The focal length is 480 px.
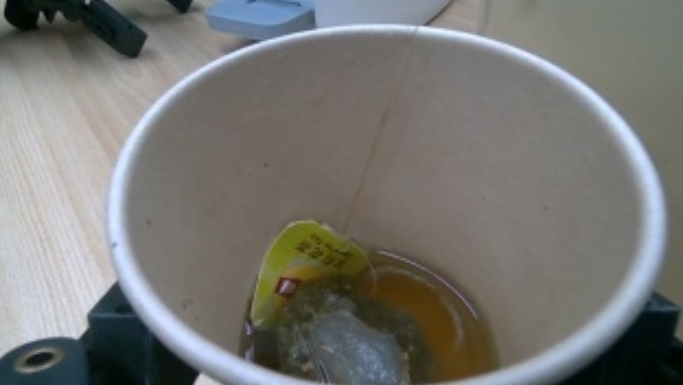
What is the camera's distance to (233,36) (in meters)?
0.353

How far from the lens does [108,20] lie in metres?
0.314

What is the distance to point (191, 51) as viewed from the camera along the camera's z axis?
33.9 cm

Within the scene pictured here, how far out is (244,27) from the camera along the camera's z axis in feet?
0.971

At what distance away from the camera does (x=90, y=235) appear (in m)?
0.205

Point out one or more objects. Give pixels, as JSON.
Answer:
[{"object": "wet tea bag", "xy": [336, 335]}, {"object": "cup", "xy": [513, 176]}]

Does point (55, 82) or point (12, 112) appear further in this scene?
point (55, 82)

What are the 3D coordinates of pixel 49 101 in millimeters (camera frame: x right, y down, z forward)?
(-187, -58, 298)

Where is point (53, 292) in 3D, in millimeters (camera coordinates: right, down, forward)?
(-115, 40, 183)

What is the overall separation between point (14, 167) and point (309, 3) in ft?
0.647

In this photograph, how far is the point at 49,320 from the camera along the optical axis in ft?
0.566

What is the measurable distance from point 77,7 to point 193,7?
11.1 cm

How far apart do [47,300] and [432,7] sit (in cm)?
29.7

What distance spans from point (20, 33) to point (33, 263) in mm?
282

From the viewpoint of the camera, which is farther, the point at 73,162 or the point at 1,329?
the point at 73,162

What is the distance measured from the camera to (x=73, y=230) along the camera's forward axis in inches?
8.20

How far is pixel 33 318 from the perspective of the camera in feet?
0.569

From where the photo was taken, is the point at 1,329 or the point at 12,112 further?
the point at 12,112
